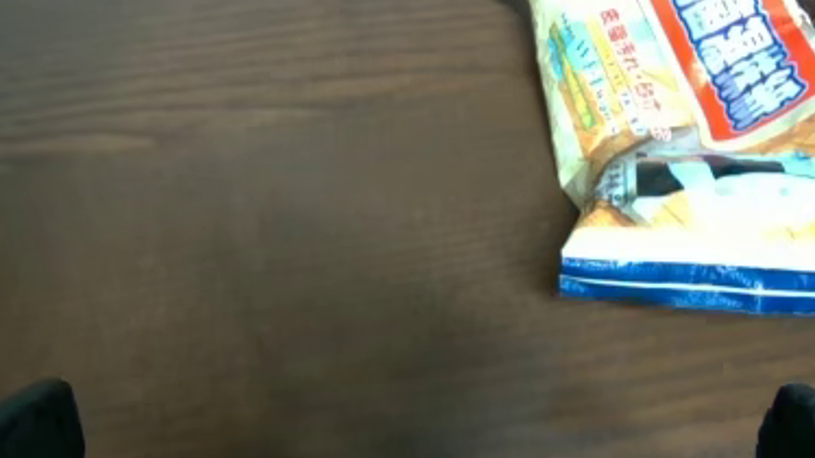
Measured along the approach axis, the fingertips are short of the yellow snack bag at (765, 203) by 4.4 inches.
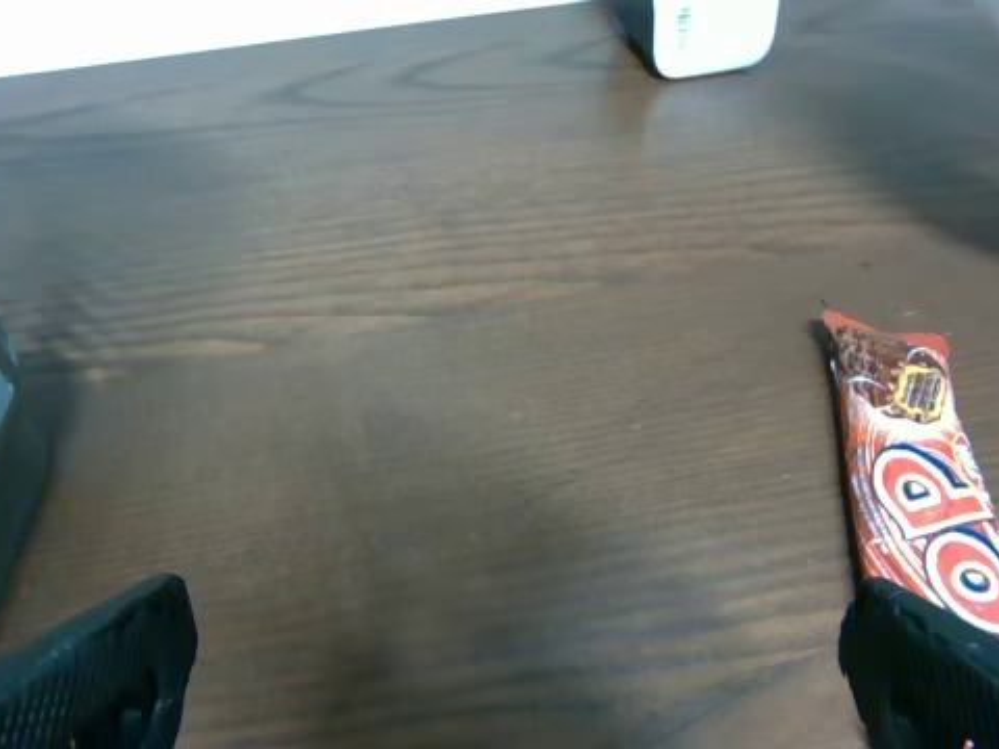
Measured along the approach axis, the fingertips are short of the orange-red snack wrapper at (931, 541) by 3.9 inches.
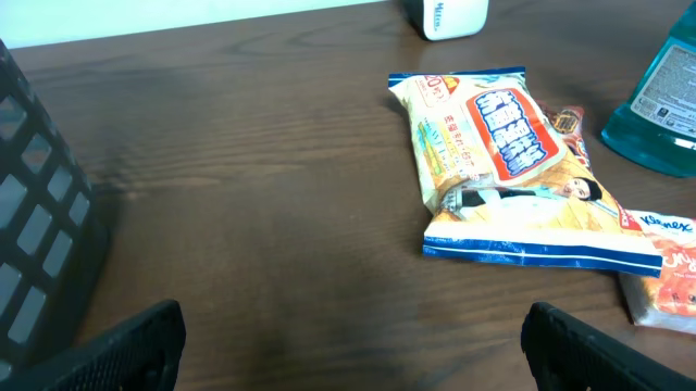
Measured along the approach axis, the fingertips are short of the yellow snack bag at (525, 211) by 4.4 inches.
